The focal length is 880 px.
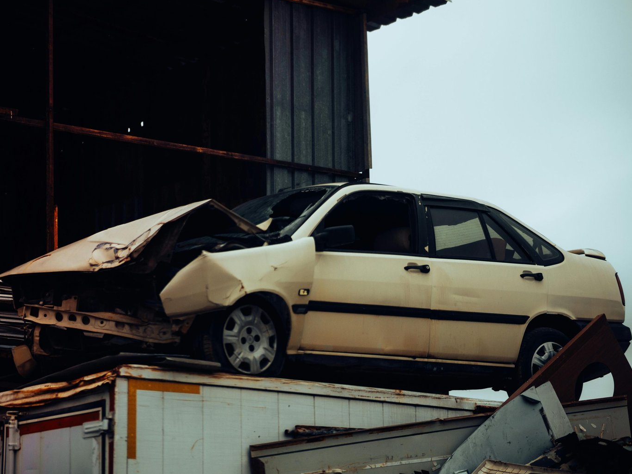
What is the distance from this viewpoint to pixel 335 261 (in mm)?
6578

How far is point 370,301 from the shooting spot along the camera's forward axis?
666cm

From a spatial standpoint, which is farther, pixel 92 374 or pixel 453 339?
pixel 453 339

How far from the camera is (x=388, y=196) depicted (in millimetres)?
7252

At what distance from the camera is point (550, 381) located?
21.8 ft

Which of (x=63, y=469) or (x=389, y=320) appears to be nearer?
(x=63, y=469)

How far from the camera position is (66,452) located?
5.17 meters

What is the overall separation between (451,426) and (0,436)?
9.85 ft

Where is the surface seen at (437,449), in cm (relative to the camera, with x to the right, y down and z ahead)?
(83, 145, 599)

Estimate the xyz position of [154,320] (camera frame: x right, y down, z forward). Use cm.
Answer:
(-107, 55, 584)

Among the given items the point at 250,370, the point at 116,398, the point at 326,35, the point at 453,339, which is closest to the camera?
the point at 116,398

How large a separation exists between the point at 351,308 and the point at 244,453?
1604mm

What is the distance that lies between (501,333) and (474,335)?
260 mm

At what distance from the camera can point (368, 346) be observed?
6.68m

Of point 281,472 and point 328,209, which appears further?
point 328,209

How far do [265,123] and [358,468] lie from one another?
7.42m

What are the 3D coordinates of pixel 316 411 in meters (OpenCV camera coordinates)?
(0.01, 1.16, 5.84)

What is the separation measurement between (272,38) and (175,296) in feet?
24.2

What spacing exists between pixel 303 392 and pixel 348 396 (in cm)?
40

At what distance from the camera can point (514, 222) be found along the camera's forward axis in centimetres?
784

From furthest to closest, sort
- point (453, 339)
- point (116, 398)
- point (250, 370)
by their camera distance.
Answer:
point (453, 339) > point (250, 370) > point (116, 398)

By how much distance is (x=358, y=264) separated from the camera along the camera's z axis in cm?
666

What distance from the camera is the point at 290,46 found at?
12.4 m
